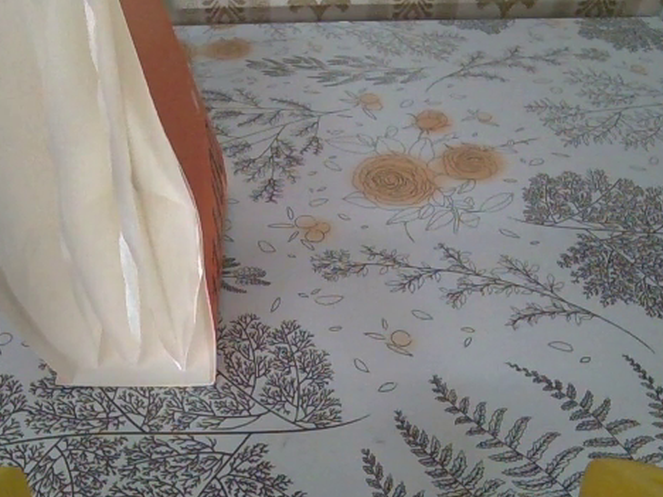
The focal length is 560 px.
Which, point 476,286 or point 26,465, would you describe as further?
point 476,286

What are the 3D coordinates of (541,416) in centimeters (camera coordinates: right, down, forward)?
(7.1, 5.7, 18.7)

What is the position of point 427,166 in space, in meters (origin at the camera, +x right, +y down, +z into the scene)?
(0.047, -0.040, 0.280)

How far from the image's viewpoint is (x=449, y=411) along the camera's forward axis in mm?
187

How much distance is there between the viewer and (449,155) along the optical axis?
0.943 ft

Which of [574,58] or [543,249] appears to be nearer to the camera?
[543,249]

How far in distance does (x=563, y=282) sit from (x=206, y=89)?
0.220m

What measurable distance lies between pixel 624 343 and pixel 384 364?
0.091 metres

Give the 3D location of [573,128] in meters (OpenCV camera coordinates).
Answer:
(0.130, -0.065, 0.309)

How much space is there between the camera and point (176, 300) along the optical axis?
0.165 metres

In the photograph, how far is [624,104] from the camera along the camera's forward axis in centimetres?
32.8

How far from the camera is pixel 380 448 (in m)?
0.176

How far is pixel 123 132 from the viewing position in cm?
14.7

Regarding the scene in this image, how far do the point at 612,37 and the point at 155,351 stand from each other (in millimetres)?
368

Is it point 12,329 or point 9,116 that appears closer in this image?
point 9,116

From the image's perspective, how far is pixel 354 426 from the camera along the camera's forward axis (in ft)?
0.594

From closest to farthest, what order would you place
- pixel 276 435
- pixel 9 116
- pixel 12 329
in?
pixel 9 116 < pixel 276 435 < pixel 12 329

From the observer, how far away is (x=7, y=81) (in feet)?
0.475

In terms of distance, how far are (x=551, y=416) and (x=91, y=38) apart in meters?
0.181

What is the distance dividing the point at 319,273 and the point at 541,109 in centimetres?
17.7

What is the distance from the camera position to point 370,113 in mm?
311

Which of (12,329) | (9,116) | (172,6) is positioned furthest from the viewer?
(172,6)

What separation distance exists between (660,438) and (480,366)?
0.061 m
